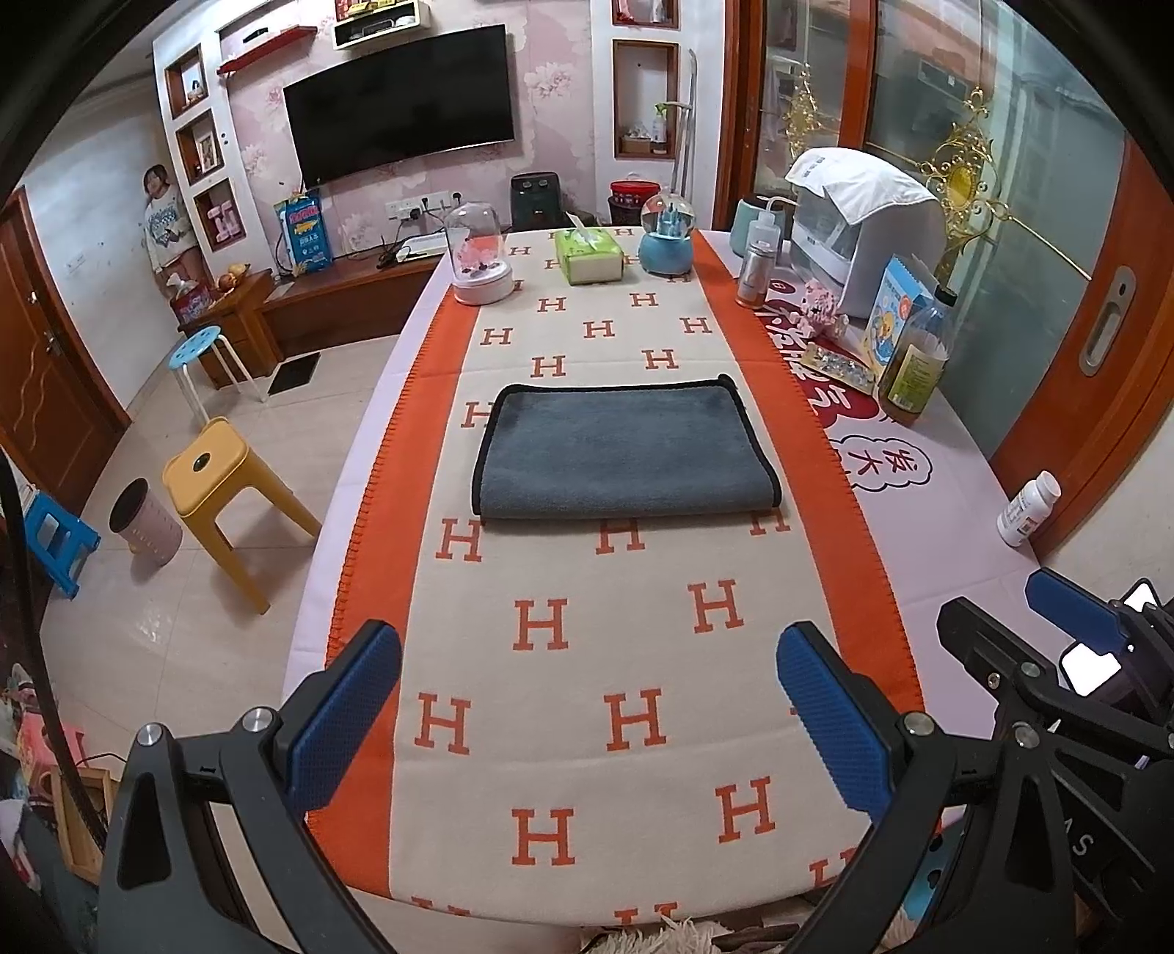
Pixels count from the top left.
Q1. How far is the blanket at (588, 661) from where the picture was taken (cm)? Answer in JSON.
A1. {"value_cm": 34.4}

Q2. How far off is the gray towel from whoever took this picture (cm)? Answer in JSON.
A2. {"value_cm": 45.9}

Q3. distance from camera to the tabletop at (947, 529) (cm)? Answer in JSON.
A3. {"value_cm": 40.2}

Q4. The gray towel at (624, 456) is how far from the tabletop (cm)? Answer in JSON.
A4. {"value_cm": 39.6}

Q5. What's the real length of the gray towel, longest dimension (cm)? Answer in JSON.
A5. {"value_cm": 29.6}

